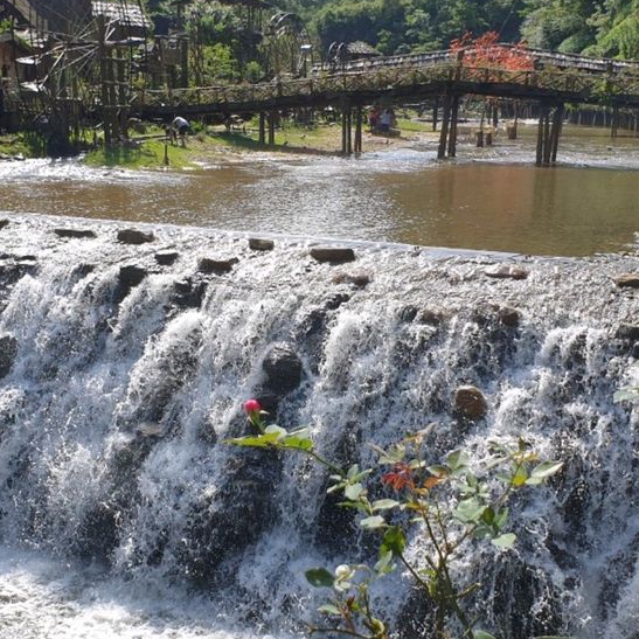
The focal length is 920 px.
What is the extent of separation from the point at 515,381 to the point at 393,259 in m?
2.73

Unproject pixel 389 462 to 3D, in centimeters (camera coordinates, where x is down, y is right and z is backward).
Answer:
(40, 20, -257)

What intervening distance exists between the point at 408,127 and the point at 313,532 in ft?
119

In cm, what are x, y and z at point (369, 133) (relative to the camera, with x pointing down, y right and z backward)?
(-711, 192, -3553)

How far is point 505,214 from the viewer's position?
14.5m

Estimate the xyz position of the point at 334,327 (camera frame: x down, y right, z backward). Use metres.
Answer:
(0.08, 0.15, -8.89)

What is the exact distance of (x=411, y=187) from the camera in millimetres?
17955

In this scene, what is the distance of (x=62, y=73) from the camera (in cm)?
2260

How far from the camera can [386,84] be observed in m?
25.0

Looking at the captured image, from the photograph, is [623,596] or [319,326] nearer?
[623,596]

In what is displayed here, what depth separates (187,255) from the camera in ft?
35.1

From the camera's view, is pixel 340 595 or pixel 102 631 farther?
pixel 102 631

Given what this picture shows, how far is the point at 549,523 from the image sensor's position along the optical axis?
7174 mm

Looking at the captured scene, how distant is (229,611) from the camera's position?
7420mm

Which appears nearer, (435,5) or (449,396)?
(449,396)

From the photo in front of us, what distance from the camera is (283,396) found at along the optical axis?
8647 millimetres

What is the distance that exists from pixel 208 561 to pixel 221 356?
2105 millimetres

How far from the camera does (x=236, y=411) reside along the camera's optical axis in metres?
8.60

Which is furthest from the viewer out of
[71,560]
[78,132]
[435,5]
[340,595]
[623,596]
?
[435,5]

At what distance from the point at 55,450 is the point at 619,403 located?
527 cm

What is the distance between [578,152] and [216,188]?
1455 centimetres

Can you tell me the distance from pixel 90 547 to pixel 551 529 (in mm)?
4042

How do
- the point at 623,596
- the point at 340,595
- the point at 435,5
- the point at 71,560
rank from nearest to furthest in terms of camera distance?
the point at 340,595 → the point at 623,596 → the point at 71,560 → the point at 435,5
